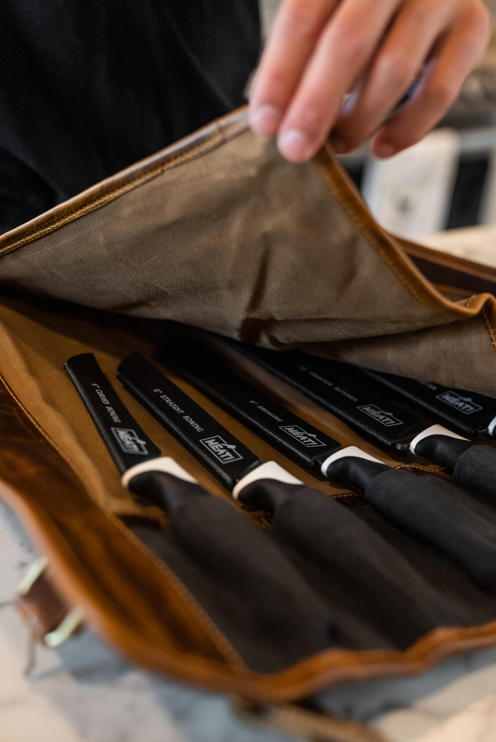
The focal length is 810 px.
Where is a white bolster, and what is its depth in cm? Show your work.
Pixel: (157, 467)
Edge pixels: (124, 472), (193, 476)
Size in pixels = sqrt((193 - 124)**2 + (476 - 472)**2) = 69 px
Real size ~ 4.3 cm
Depth = focal length * real size / size in pixels = 810 * 4.3 / 69 = 50.5 cm
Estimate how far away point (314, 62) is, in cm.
44.7
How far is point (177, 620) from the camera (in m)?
0.395
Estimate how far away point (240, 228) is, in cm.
51.8
